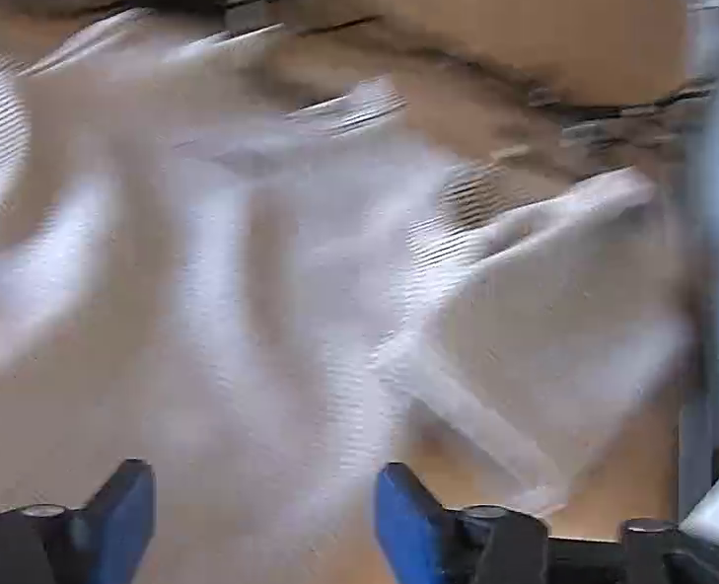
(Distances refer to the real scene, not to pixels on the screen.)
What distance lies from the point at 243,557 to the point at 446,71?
46.3 cm

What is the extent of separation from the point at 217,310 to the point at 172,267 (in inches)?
1.26

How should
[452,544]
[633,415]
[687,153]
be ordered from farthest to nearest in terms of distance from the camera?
1. [687,153]
2. [633,415]
3. [452,544]

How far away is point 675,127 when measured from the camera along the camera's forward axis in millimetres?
555

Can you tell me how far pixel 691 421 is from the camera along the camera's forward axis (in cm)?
31.4

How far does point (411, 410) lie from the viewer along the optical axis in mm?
290

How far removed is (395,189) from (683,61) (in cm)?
32.2

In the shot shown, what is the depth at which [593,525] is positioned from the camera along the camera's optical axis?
0.273 meters

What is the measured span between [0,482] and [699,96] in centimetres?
54.2

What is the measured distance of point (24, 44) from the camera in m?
0.510

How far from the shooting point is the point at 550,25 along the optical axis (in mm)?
568

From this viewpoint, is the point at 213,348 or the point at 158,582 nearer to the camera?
the point at 158,582

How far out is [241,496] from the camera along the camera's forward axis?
24.4 centimetres

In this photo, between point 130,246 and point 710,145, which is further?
point 710,145

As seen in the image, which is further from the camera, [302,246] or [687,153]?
[687,153]

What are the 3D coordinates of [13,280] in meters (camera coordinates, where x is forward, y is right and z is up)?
(0.282, -0.143, 0.005)

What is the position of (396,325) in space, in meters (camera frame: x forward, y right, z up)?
(0.314, 0.016, -0.014)

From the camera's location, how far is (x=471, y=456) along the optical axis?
28.6cm

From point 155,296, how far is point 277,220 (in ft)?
0.278

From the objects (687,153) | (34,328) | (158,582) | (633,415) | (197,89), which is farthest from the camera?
(687,153)

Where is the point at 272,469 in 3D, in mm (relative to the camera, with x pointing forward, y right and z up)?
(255, -30, -63)

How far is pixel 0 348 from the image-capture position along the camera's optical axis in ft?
0.839

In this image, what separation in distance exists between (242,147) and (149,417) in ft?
0.643
